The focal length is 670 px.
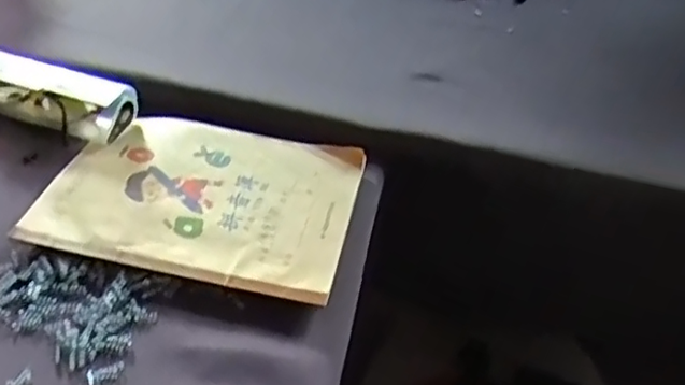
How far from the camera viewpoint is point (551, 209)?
0.570 meters

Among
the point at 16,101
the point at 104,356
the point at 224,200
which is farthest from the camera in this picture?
the point at 16,101

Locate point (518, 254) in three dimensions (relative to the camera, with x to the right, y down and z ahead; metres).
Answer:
(0.166, 0.058, 0.634)

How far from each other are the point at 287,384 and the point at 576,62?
0.594 m

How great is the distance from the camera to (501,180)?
553mm

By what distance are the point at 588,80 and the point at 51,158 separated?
64.7 centimetres

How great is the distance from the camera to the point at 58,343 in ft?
1.279

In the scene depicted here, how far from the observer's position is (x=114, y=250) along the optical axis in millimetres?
430

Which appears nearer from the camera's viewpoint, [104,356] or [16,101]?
[104,356]

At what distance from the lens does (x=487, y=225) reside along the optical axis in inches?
24.15

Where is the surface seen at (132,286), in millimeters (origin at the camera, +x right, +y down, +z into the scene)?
(-131, 59, 419)

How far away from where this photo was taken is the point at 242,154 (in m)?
0.506

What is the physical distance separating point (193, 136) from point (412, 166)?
0.185m

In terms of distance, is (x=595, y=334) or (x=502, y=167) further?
(x=595, y=334)

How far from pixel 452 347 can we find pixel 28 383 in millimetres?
504

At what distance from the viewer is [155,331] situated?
1.327 feet

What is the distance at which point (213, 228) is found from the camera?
0.456 meters

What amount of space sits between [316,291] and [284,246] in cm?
4.5

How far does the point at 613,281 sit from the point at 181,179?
0.410 metres

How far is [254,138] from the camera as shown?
1.706 feet

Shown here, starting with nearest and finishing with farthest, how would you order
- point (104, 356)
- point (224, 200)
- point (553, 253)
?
point (104, 356)
point (224, 200)
point (553, 253)

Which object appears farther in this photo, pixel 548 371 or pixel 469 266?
pixel 548 371

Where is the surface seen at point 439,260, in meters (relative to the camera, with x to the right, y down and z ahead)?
(0.097, 0.068, 0.673)
